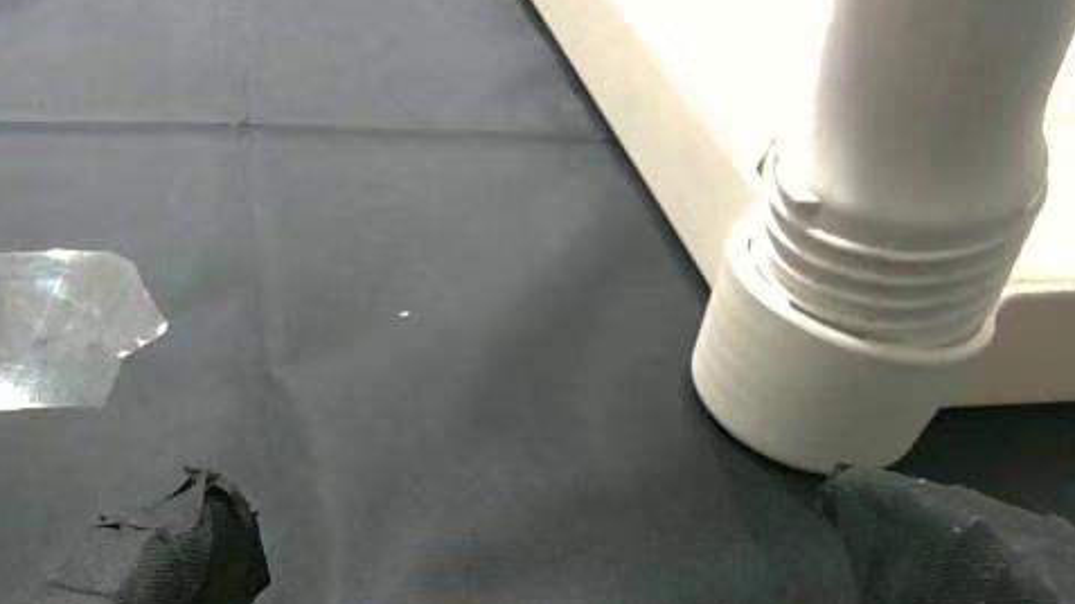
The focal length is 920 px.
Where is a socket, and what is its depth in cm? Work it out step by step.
Pixel: (866, 327)
Edges: (802, 115), (1044, 202)
Apparent span = √((1044 - 802)² + (202 - 115)²) = 257 px
Real span ≈ 4.0 cm
Distance from the camera = focal length × real span / apparent span = 920 × 4.0 / 257 = 14.3 cm
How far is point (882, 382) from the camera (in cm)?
16.1
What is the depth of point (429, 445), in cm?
17.5
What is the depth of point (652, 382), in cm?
19.6
